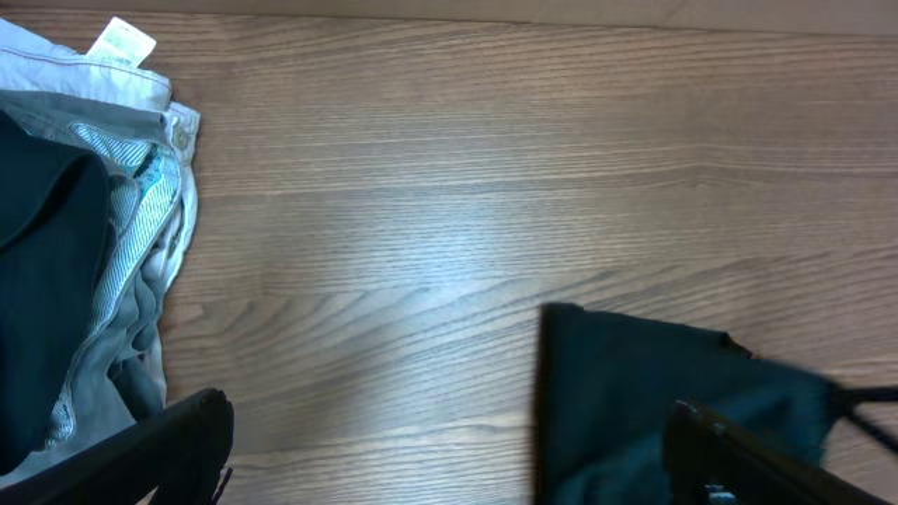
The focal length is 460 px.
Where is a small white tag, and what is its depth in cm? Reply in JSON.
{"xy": [122, 46], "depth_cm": 37.7}
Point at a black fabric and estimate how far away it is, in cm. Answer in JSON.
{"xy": [54, 188], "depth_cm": 24.9}
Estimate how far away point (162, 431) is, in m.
0.073
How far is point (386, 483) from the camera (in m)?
0.382
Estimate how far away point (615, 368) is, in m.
0.415
